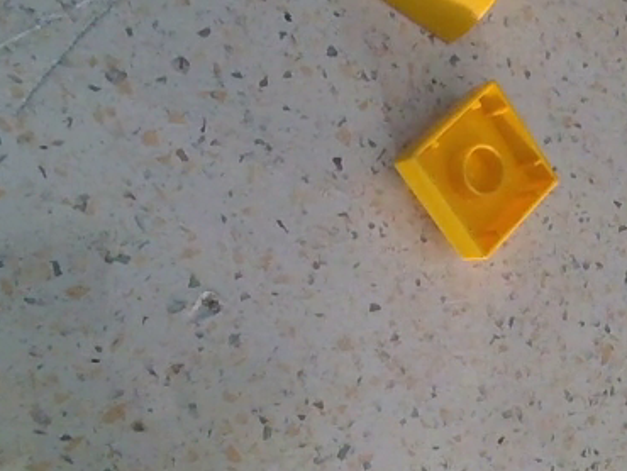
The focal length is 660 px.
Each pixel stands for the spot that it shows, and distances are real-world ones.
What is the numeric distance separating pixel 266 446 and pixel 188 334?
3.1cm

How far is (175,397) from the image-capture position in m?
0.14

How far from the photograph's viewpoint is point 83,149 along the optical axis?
137 millimetres

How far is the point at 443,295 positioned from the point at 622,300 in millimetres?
64

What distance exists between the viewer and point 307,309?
15.3 cm

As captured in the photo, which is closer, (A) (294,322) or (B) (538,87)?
(A) (294,322)

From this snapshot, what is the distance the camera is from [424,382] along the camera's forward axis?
0.536 feet

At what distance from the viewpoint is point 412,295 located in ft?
0.54

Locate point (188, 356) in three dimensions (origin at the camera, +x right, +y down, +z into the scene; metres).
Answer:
(-0.027, 0.026, 0.142)

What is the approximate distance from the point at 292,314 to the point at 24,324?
56 mm

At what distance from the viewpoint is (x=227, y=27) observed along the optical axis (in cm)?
15.0

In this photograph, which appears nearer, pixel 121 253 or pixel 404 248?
pixel 121 253

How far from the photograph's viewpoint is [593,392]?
0.606 feet

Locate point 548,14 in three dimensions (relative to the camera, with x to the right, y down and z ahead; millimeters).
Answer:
(66, -62, 187)

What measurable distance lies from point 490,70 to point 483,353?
7.6 centimetres

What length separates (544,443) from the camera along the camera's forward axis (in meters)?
0.18
